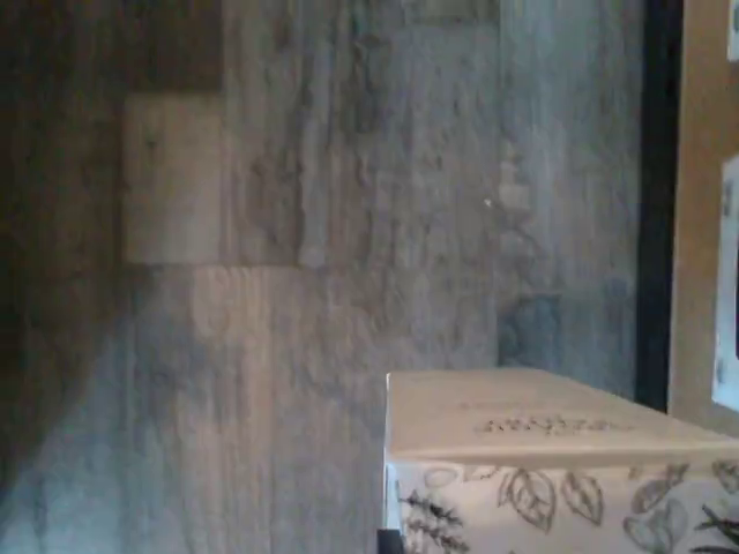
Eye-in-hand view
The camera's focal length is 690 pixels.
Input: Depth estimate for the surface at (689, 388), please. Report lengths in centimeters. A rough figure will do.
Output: approx. 36 centimeters
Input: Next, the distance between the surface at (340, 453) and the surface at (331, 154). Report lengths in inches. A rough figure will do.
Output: approx. 7 inches
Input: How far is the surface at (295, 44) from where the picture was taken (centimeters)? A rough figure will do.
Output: approx. 44 centimeters
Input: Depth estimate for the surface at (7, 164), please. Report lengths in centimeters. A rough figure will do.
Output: approx. 45 centimeters
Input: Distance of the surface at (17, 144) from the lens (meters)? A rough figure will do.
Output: approx. 0.45 meters
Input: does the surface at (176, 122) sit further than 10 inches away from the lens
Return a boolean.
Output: true
